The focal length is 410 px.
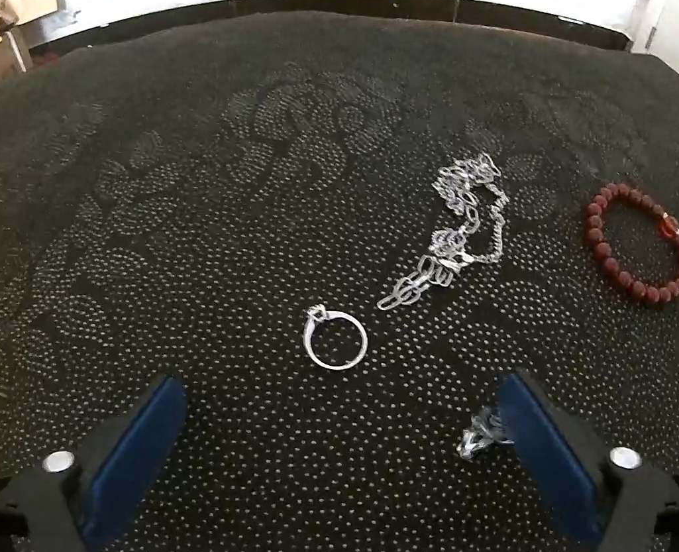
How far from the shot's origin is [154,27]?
3.906 ft

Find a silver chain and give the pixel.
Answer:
(452, 236)

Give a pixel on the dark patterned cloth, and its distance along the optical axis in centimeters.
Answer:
(204,205), 15.7 centimeters

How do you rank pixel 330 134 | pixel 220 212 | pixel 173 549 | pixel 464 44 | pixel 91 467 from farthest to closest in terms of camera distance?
pixel 464 44
pixel 330 134
pixel 220 212
pixel 173 549
pixel 91 467

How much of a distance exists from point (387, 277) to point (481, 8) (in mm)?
1534

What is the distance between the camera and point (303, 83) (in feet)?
0.676

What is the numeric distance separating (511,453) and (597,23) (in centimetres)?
183.9

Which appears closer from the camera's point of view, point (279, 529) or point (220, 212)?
point (279, 529)

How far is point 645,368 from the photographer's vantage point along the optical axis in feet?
0.387

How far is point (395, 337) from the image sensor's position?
0.417ft

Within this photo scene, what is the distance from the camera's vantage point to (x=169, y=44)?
0.807ft

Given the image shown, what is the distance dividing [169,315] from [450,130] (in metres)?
0.151

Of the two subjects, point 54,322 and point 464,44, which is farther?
point 464,44

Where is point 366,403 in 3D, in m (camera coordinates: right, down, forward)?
(0.008, 0.038, 0.116)

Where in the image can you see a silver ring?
[334, 340]

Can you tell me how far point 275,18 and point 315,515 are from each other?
31.3cm

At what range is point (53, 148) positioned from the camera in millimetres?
183

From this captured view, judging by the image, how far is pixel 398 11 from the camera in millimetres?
1230

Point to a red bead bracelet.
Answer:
(640, 244)

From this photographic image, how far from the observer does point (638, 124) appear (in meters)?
0.205

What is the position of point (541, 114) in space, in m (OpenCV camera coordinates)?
(0.115, -0.091, 0.198)
